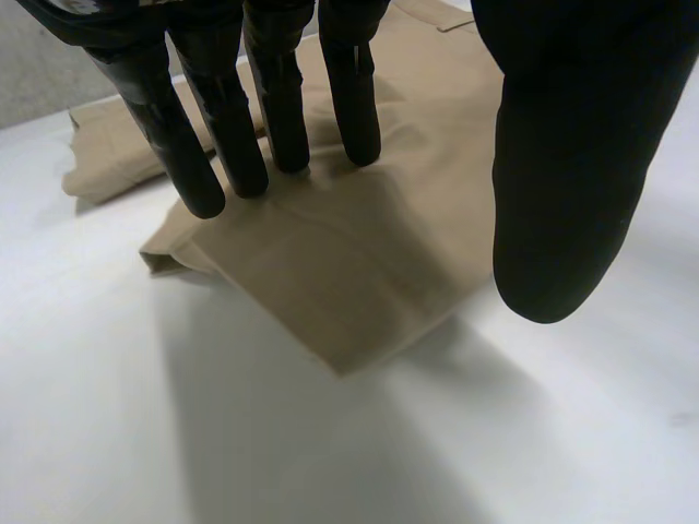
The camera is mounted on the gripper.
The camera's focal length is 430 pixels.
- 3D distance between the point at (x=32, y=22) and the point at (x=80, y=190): 19 in
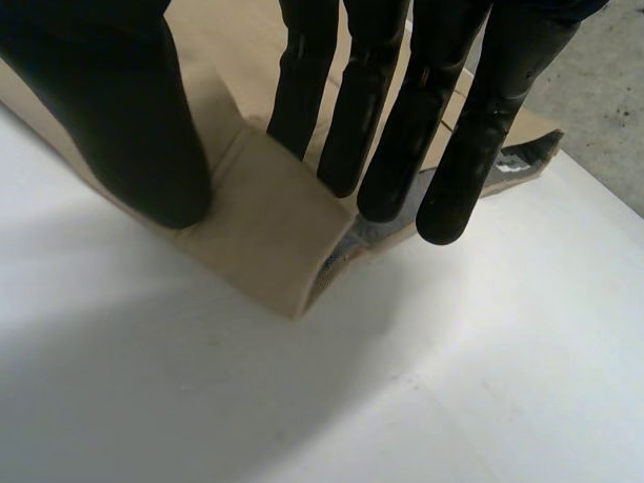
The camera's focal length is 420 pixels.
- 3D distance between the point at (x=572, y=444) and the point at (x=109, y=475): 6 in
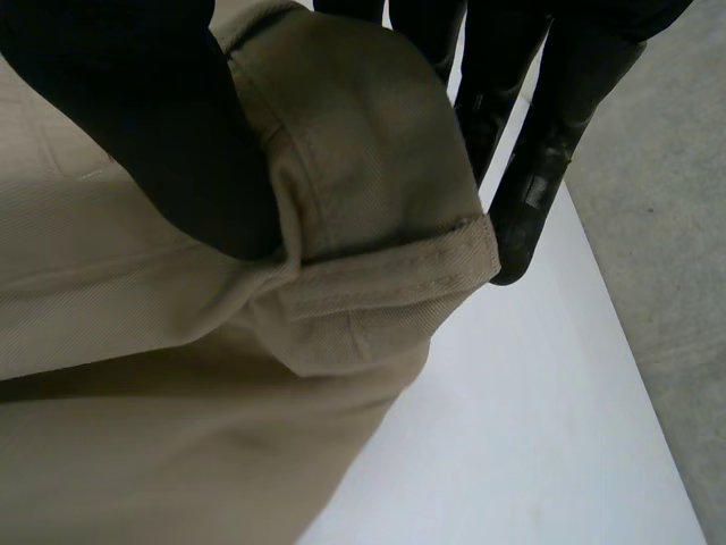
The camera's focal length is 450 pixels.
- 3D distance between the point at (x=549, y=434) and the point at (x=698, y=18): 29 in
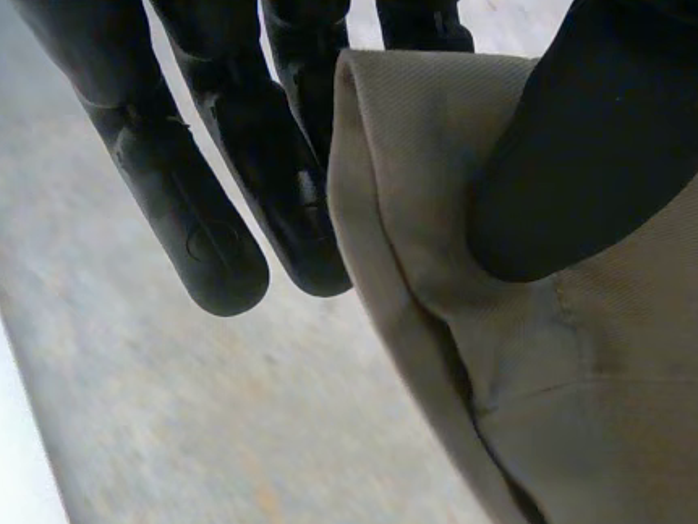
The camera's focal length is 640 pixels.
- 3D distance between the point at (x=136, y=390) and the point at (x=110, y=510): 6 in
